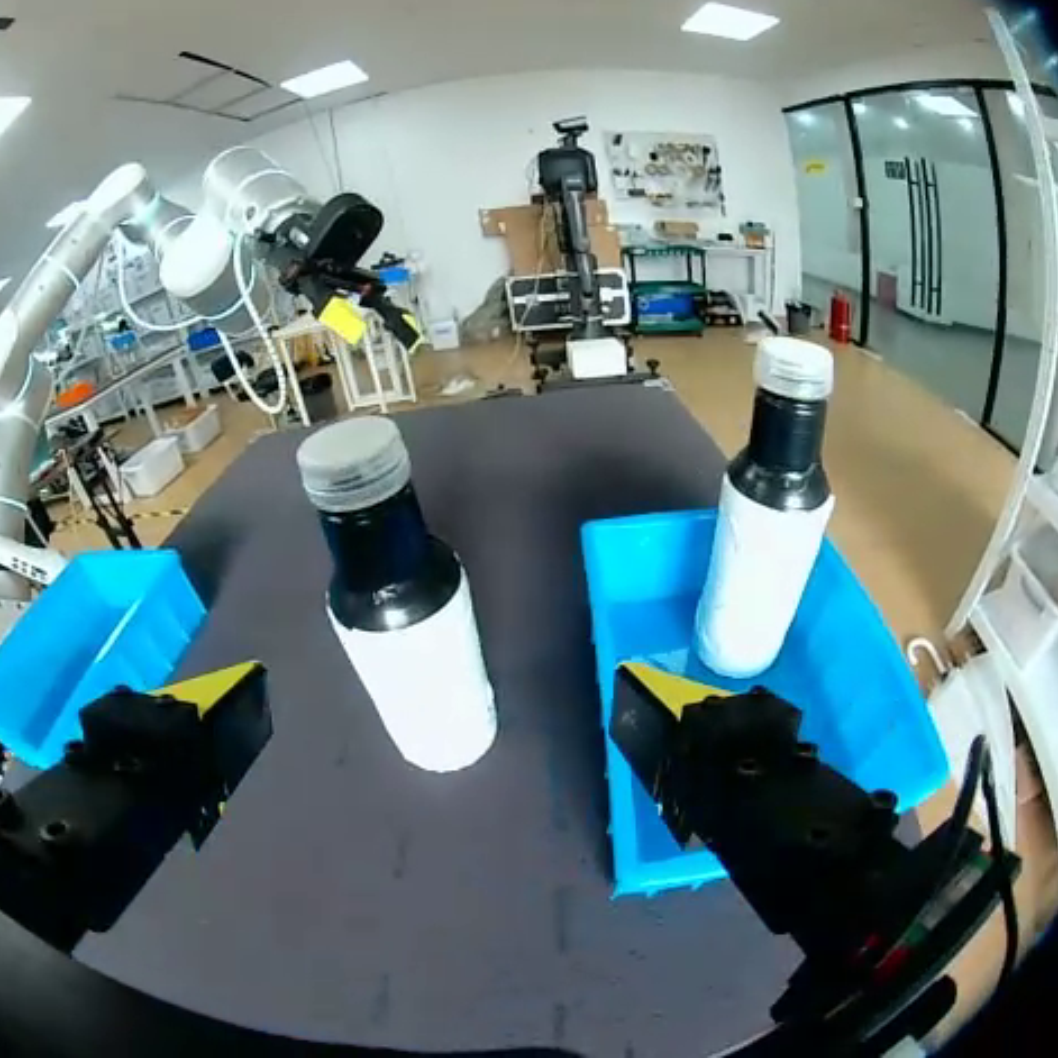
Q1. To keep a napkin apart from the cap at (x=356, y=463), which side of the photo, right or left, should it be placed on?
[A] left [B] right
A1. B

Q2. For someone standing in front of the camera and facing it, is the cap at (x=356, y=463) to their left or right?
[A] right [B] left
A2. A

